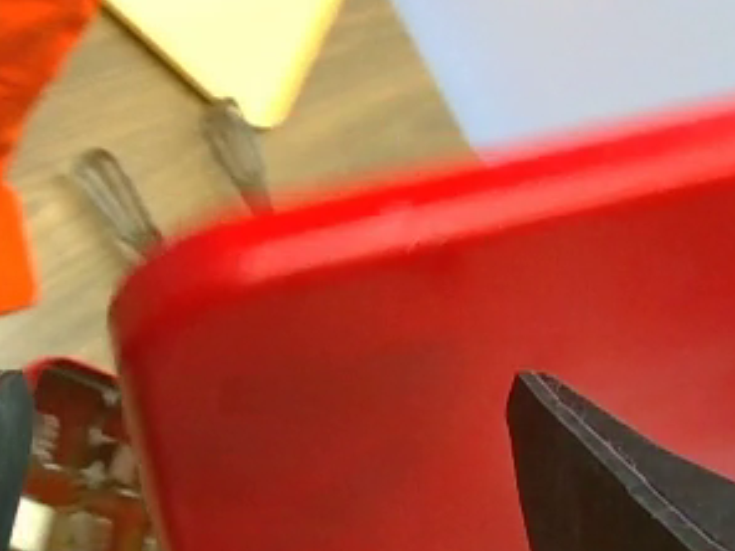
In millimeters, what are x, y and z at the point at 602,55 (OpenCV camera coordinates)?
(196, -185, 828)

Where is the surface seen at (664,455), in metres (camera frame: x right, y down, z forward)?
(0.032, 0.020, 0.109)

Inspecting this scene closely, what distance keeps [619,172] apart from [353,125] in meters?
0.636

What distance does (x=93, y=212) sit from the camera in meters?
0.570

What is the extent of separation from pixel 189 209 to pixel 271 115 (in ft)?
0.389

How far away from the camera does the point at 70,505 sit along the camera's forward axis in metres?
0.479

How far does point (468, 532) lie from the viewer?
0.226 m

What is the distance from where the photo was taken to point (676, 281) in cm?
17.3

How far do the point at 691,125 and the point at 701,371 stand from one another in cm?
6.3

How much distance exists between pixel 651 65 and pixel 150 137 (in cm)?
42.8

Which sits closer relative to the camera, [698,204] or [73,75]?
[698,204]

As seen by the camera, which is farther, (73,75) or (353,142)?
(353,142)

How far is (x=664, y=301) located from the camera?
0.176 metres

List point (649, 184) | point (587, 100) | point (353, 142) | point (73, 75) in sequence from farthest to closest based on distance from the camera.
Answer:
point (587, 100) > point (353, 142) > point (73, 75) > point (649, 184)

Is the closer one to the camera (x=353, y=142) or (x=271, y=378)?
(x=271, y=378)

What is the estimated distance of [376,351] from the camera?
15.8cm

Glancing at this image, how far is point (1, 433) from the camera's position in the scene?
132mm

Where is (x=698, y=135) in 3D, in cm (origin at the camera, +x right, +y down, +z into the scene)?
(5.2, -2.2, 15.6)

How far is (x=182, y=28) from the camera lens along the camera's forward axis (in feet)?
2.198

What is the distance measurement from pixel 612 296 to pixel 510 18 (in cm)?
72.9

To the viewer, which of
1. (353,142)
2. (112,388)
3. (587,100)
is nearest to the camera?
(112,388)

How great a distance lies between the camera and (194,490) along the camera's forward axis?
17.4 centimetres

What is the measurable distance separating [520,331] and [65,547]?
365 mm
